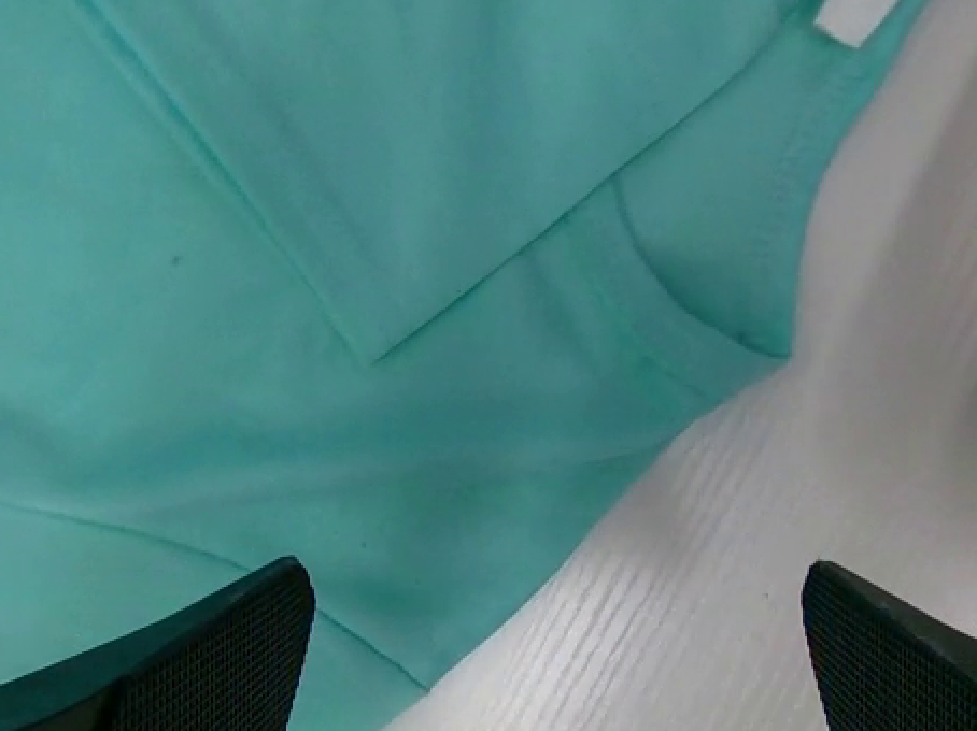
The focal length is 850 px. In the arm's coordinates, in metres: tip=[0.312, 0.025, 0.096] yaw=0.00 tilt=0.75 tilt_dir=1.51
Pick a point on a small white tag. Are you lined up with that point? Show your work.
Small white tag: pixel (853, 3)
Where the gripper would land if lowered straight down: (537, 511)
Offset right in the image ≈ 0.078 m
Offset up in the image ≈ 0.130 m
Image right, in the arm's axes = (cos(yaw), sin(yaw)) = (cos(0.00), sin(0.00)) = (1.000, 0.000)
Image up, in the arm's axes = (-sin(yaw), cos(yaw)) = (0.000, 1.000)
Move = offset right × image right + offset up × image up = 0.078 × (1.000, 0.000) + 0.130 × (0.000, 1.000) = (0.078, 0.130) m
Goal = tip + move = (0.312, 0.025) + (0.078, 0.130) = (0.390, 0.155) m
Distance to move = √(0.078² + 0.130²) = 0.152 m
Lined up (within 0.02 m)? 0.152 ≥ 0.02, so no
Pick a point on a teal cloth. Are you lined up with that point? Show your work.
Teal cloth: pixel (351, 271)
Where the gripper would land if lowered straight down: (537, 511)
Offset right in the image ≈ -0.048 m
Offset up in the image ≈ 0.061 m
Image right, in the arm's axes = (cos(yaw), sin(yaw)) = (cos(0.00), sin(0.00)) = (1.000, 0.000)
Image up, in the arm's axes = (-sin(yaw), cos(yaw)) = (0.000, 1.000)
Move = offset right × image right + offset up × image up = -0.048 × (1.000, 0.000) + 0.061 × (0.000, 1.000) = (-0.048, 0.061) m
Goal = tip + move = (0.312, 0.025) + (-0.048, 0.061) = (0.264, 0.086) m
Distance to move = √((-0.048)² + 0.061²) = 0.078 m
Lined up (within 0.02 m)? 0.078 ≥ 0.02, so no
